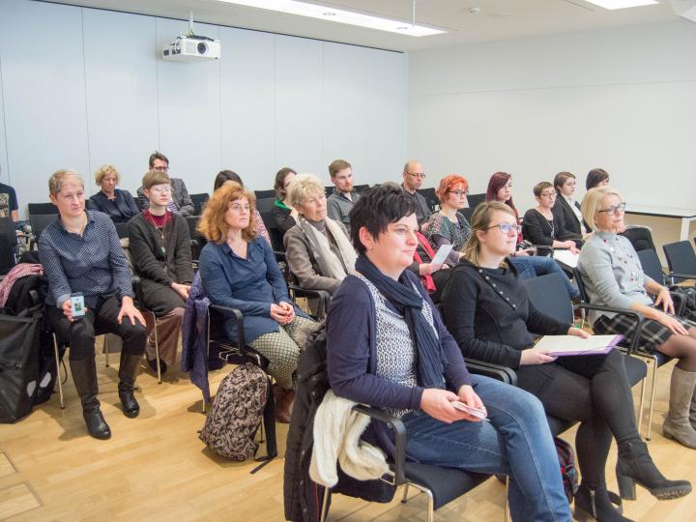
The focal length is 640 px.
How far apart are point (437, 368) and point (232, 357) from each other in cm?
145

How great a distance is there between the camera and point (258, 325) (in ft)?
10.6

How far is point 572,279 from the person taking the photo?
529 cm

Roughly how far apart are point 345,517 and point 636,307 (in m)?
1.83

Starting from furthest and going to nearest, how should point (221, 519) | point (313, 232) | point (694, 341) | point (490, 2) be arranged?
point (490, 2), point (313, 232), point (694, 341), point (221, 519)

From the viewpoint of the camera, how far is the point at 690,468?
3029 mm

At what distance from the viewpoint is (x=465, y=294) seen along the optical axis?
2.58 meters

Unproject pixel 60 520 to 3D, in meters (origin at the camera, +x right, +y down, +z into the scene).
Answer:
(-1.16, 1.05, 2.58)

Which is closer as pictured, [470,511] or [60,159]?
[470,511]

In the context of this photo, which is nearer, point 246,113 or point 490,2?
point 490,2

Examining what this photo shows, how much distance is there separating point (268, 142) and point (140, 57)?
2.02m

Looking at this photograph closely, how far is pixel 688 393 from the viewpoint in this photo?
10.7ft

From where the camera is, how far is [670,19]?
747cm

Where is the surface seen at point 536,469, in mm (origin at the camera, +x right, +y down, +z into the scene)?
(588, 648, 1987)

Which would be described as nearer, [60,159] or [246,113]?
[60,159]

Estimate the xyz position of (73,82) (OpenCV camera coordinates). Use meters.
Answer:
(-2.92, -1.90, 6.81)

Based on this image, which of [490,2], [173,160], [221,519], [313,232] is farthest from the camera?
[173,160]

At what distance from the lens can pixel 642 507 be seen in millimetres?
2689

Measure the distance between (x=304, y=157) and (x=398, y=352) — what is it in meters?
7.35

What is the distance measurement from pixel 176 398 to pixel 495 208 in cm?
224

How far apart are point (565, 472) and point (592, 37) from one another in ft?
24.1

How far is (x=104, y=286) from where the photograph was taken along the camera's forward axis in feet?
11.8

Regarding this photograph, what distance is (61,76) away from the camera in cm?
671
